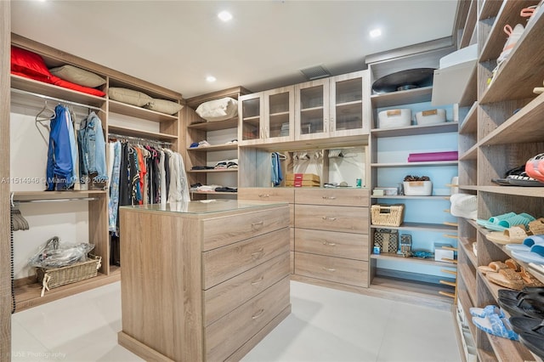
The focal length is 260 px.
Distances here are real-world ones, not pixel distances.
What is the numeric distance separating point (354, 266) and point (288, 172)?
147 cm

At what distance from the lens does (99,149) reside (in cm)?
281

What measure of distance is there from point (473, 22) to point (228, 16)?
5.72ft

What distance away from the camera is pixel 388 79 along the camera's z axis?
2.57 meters

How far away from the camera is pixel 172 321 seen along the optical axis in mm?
1494

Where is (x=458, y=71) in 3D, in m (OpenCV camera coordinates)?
(1.11, -0.65, 1.54)

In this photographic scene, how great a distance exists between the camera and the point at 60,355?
169cm

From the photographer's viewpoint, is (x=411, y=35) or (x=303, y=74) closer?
(x=411, y=35)

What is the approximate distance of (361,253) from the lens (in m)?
2.66

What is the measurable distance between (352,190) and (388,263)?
1.02m

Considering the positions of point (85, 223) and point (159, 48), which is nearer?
point (159, 48)

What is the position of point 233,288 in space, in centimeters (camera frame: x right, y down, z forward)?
(-24, 66, 159)

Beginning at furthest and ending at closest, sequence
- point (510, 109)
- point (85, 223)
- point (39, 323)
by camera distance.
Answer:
point (85, 223) > point (39, 323) > point (510, 109)

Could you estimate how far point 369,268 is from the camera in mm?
2641

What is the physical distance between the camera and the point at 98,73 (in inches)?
115

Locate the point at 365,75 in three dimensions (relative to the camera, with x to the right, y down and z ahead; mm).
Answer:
(972, -1095, 2689)

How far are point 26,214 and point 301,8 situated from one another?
330cm

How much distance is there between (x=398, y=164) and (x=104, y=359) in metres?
2.78

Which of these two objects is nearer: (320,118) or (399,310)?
(399,310)

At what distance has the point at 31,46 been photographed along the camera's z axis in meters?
2.36

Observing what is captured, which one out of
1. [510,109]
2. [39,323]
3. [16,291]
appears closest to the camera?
[510,109]

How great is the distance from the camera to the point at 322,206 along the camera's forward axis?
285cm

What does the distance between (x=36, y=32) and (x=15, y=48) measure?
0.31 metres
